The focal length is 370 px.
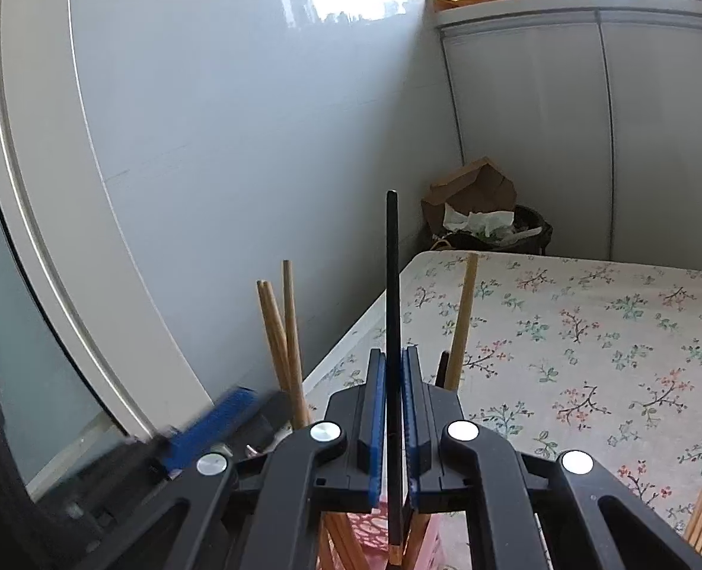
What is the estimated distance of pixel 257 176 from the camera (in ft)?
1.520

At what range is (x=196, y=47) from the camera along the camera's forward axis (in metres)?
0.347

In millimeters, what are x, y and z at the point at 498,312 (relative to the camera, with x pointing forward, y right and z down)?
(424, 181, 35)

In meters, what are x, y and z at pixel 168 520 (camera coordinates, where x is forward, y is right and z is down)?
(0.051, -0.036, 0.044)

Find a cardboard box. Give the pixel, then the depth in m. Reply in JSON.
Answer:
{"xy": [474, 188], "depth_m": 0.766}

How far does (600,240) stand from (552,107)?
359mm

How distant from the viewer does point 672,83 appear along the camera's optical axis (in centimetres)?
45.8

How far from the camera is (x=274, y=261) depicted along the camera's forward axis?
0.506m

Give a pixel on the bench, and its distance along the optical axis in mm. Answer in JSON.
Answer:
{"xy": [637, 354], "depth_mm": 292}

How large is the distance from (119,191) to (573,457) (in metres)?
0.419

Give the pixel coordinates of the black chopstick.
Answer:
[392, 294]

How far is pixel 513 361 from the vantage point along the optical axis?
0.351 meters

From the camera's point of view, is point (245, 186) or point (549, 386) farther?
point (245, 186)

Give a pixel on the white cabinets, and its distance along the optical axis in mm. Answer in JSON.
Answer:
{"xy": [666, 129], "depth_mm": 522}

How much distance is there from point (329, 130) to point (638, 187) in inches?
27.87

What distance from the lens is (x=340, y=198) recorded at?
590mm

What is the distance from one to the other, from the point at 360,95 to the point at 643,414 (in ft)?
2.049

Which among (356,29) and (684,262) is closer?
(356,29)

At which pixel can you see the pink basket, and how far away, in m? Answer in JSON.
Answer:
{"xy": [430, 538], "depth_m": 0.143}

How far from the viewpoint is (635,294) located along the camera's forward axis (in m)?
0.354

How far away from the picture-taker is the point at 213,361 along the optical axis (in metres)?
0.446
